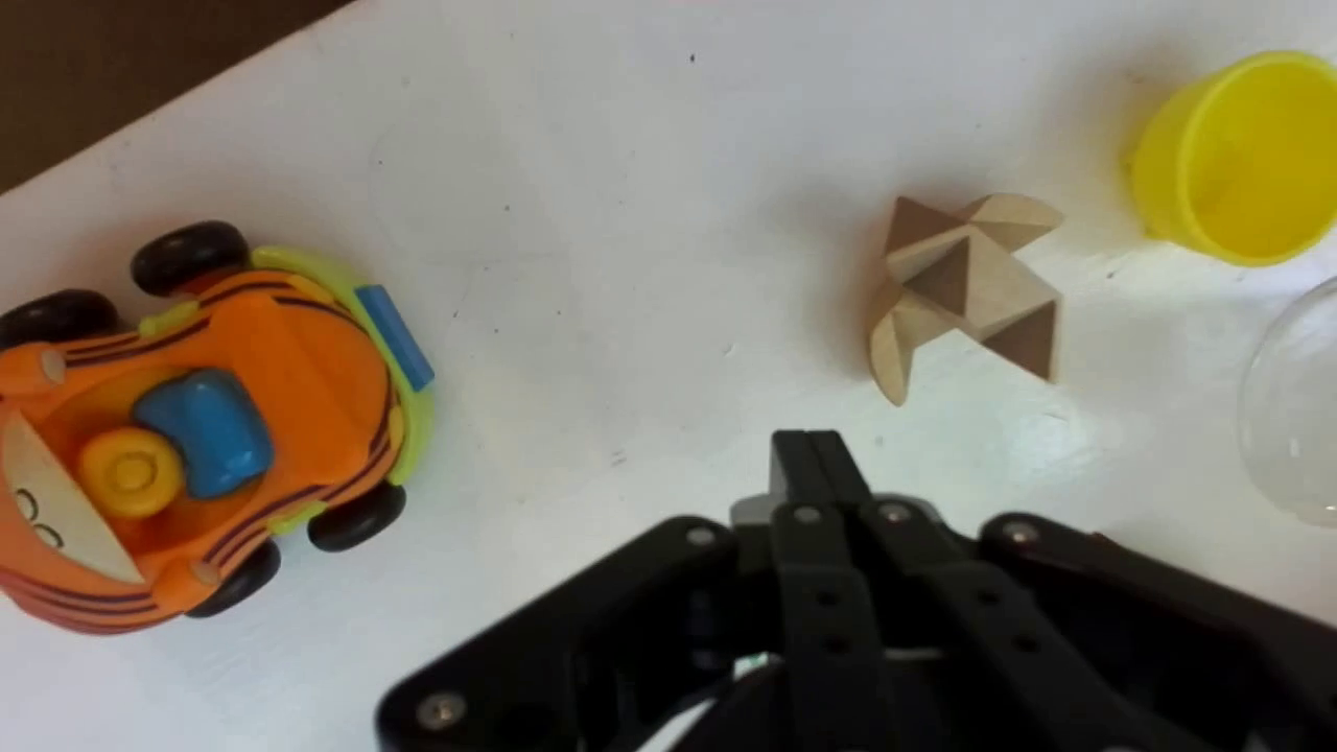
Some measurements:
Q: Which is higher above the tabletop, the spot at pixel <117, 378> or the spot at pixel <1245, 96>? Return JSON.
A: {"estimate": "spot at pixel <117, 378>"}
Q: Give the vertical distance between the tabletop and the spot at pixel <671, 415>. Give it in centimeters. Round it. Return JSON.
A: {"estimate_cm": 0}
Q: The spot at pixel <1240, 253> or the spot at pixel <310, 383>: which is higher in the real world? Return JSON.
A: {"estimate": "spot at pixel <310, 383>"}
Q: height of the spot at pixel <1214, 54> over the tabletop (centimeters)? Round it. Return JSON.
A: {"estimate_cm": 0}
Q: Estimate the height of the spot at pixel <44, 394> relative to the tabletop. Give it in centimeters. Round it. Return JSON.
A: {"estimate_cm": 6}
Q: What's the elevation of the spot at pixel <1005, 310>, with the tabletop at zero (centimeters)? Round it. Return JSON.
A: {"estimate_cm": 4}
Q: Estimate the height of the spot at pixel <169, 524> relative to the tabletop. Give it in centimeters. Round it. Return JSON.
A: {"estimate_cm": 5}
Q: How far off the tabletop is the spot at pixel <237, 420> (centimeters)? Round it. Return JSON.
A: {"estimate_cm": 6}
